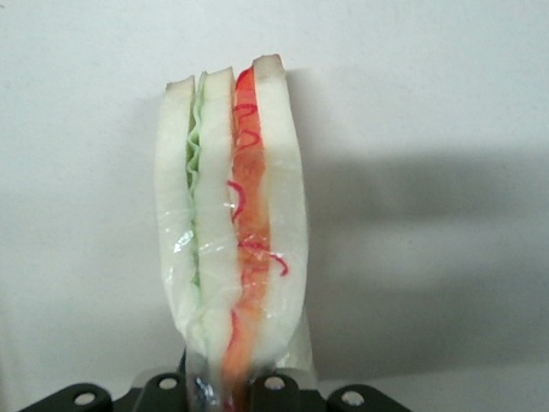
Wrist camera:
**What's the distance between the tray at (485, 81) and the sandwich at (233, 227) (centimetres)? Format: JSON**
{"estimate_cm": 13.3}

**How far away does the tray at (485, 81) sit from the point where this was shot (centimetres)? Format: JSON**
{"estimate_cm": 19.8}

**How far is the spot at (310, 102) located from the spot at (432, 289) (centimetres)? Format: JSON**
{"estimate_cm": 10.5}

